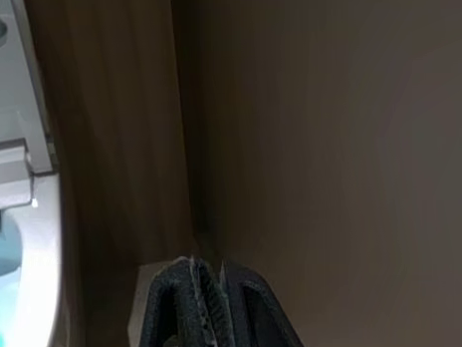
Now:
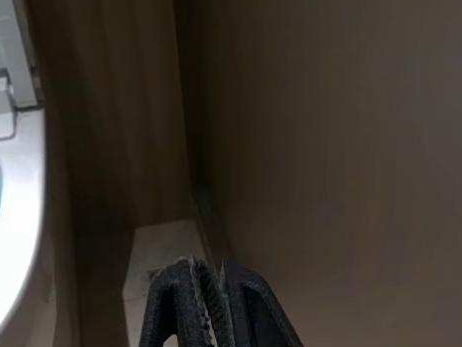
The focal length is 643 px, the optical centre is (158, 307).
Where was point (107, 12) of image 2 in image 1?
[114, 71]
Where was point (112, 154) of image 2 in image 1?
[118, 197]
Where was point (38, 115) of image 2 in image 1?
[53, 179]
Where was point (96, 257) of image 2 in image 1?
[102, 294]
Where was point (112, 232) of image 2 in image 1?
[117, 269]
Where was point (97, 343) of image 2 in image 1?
out of view
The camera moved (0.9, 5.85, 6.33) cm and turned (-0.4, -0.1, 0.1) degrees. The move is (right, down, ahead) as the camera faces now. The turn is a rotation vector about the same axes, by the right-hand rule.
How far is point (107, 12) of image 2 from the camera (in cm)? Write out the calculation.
Same point in image 1: (114, 71)
Lens distortion: small
Without the rotation = (114, 71) rotated by (0.4, 0.1, -0.1) degrees = (115, 66)
Disparity in y = 66 - 12 = 54 px
Pixels from centre = 66 - 307 = -241 px
Depth = (focal length * move down - pixels from centre * move ahead) / disparity = (643 * 5.85 - (-241) * 6.33) / 54 = (3761.55 - (-1525.53)) / 54 = 5287.08 / 54 = 97.9 cm
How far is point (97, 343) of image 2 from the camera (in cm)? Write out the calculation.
Same point in image 1: out of view, so can't triangulate
Depth by eye: about 105.7 cm
